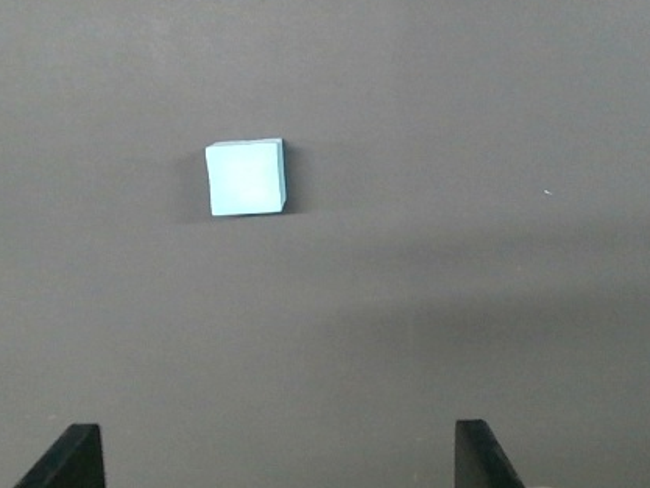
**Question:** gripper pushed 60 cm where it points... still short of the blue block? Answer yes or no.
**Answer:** no

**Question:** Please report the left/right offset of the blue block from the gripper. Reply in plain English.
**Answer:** Compared with the fingertips, the blue block sits off to the side by 5.2 cm to the left.

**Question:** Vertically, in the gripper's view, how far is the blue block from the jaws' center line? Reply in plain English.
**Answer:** In the gripper frame, the vertical correction needed to align with the blue block is 7.6 cm up.

